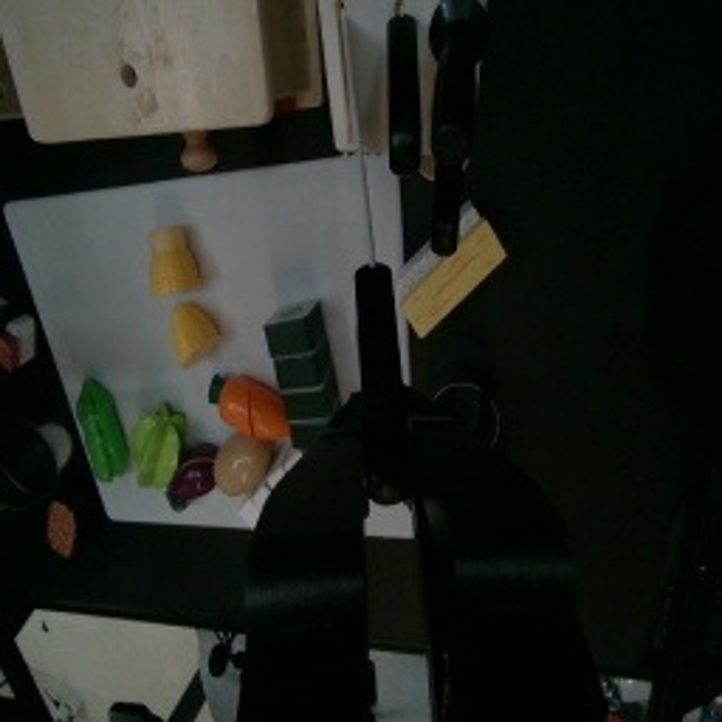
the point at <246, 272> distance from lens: 37.3 centimeters
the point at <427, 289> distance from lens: 31.5 centimeters
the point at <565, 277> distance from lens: 32.5 centimeters
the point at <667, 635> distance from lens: 40.5 centimeters
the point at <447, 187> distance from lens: 19.8 centimeters
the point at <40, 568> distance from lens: 57.8 centimeters
